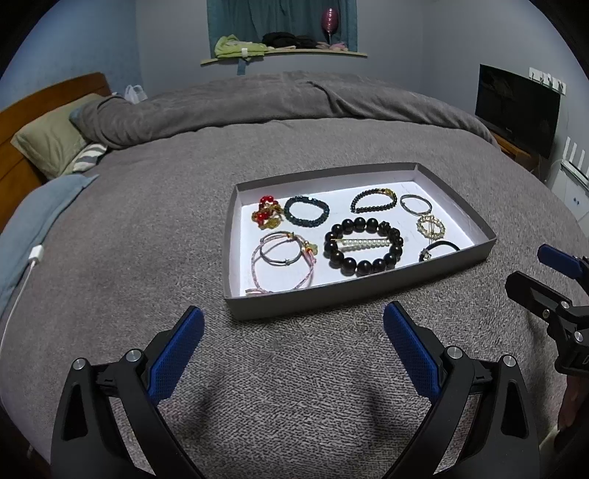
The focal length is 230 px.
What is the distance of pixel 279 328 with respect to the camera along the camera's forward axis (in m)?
0.177

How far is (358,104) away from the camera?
25.06 inches

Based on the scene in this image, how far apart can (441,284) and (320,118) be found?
2.146 feet

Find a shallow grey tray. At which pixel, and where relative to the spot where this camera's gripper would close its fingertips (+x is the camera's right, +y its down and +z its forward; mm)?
[361,295], offset (57, 9, 53)

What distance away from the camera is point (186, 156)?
1.641 feet

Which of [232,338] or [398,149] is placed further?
[398,149]

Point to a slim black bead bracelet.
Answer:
(374, 201)

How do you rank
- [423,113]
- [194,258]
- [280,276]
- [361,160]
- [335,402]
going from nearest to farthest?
[335,402], [280,276], [194,258], [361,160], [423,113]

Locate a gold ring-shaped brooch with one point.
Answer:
(431,226)

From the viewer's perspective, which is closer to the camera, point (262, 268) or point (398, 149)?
point (262, 268)

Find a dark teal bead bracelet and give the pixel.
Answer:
[306,211]

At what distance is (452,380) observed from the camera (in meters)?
0.050

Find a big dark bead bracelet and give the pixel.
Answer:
(363, 246)

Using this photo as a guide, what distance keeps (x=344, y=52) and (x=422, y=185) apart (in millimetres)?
2224

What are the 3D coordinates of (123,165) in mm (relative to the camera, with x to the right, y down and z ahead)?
(-538, -244, 532)

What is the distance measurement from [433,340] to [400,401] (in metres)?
0.086

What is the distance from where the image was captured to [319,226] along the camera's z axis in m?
0.273

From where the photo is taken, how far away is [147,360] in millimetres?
63

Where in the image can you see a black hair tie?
(440, 250)

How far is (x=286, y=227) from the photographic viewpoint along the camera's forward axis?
0.276 m

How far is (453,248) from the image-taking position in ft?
0.734

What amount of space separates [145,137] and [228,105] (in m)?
0.355

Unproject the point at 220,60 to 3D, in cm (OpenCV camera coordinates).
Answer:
(-69.3, -171.5, 153.3)
